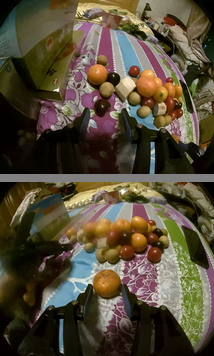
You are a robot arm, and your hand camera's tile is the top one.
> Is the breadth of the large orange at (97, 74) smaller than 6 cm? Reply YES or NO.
YES
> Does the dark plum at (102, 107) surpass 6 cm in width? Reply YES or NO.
NO
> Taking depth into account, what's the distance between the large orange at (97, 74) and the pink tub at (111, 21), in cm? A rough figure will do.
They're about 41 cm apart.
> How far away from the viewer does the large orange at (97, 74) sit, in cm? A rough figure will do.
It's roughly 13 cm from the lens.
